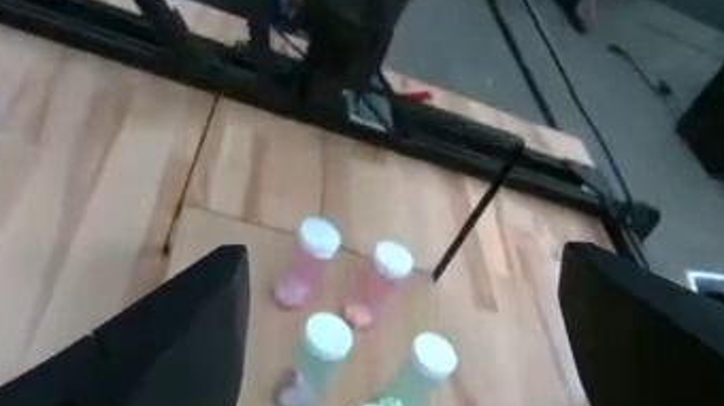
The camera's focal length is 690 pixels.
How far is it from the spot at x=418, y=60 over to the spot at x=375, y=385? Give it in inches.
roughly 104.6 inches
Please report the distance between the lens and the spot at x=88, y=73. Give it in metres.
roughly 0.627 metres
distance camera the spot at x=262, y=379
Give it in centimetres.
roughly 40.2 centimetres
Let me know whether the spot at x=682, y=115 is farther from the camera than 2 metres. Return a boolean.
true
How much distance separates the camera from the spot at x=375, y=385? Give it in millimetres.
roughly 433 millimetres
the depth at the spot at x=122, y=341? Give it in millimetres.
roughly 73 millimetres
